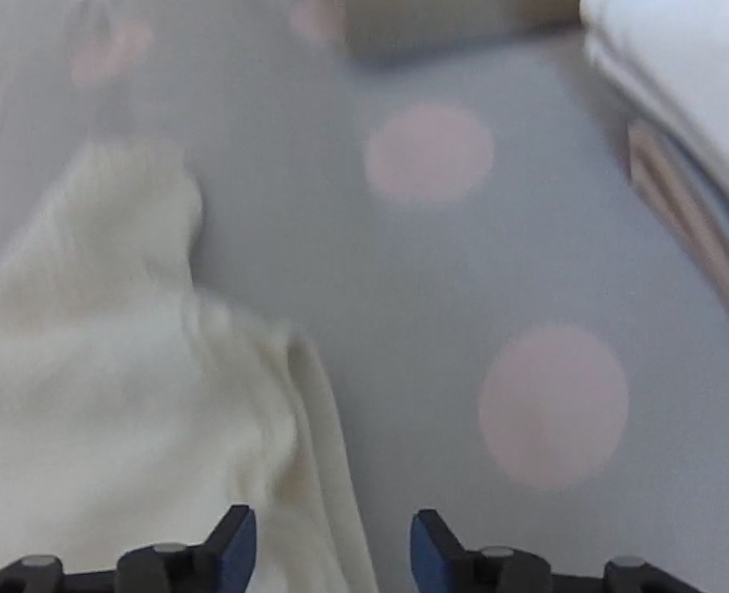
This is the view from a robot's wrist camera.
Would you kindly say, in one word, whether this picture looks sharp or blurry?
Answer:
Blurry
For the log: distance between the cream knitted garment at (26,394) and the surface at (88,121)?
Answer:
223 mm
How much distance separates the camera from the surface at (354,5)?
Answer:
329 mm
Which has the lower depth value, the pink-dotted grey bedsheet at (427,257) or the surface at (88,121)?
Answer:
the pink-dotted grey bedsheet at (427,257)
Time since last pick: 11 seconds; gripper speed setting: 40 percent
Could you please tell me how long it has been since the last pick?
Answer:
It has been 11 seconds since the last pick.
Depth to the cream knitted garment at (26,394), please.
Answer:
252 mm
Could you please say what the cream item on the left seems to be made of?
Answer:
It seems to be made of soft fabric.
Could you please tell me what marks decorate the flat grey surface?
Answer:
Pale pink round dots
